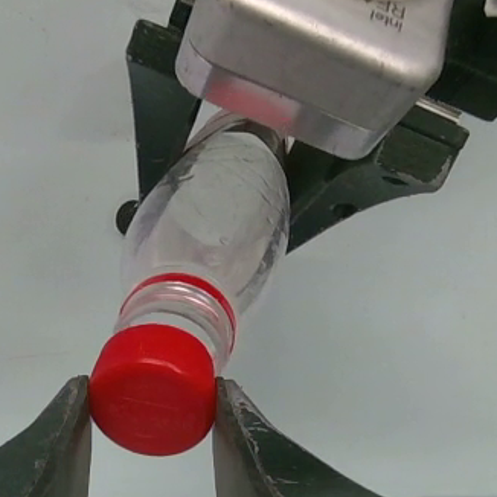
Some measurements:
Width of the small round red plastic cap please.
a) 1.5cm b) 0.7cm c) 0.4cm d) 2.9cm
d) 2.9cm

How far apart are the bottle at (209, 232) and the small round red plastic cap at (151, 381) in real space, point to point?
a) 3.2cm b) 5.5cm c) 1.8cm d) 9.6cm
b) 5.5cm

